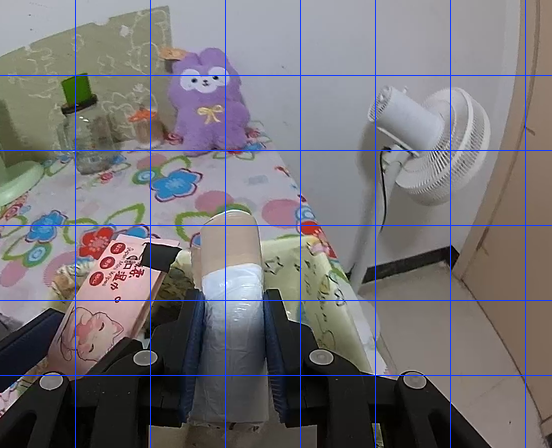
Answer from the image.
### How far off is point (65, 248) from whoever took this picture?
Somewhere near 34.3 centimetres.

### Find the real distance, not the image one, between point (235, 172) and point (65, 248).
Close to 28.3 centimetres.

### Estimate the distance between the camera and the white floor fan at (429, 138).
Roughly 58.8 centimetres from the viewpoint.

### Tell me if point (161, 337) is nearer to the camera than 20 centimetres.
Yes.

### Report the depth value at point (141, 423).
5.8 centimetres or so.

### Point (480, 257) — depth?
The camera is 108.0 centimetres from point (480, 257).

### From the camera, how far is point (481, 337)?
That's 99.3 centimetres.

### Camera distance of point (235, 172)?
Estimated at 48.3 centimetres.

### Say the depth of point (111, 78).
It's roughly 52.7 centimetres from the lens.

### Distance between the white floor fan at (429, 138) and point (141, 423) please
68.2 centimetres or so.

